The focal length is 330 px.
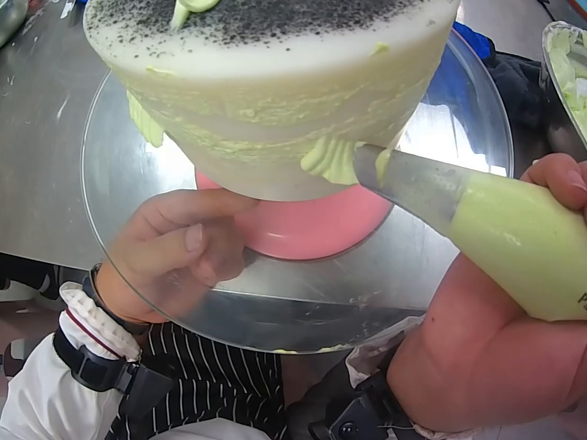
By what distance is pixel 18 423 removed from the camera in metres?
0.165

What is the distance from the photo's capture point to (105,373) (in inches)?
8.17

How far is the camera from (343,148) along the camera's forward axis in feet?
0.371

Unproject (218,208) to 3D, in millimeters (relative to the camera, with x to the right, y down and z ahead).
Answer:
(-42, -6, 182)

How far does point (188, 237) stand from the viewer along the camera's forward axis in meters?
0.173

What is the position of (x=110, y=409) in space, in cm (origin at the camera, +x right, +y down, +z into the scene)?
(-16.4, 17.7, 22.7)

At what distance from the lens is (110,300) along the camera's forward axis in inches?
8.21

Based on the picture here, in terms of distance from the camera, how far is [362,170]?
0.118 m

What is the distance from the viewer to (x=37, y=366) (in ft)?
0.640

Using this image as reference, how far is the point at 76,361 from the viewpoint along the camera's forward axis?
0.201 metres

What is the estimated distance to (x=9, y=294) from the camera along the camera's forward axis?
1067 millimetres
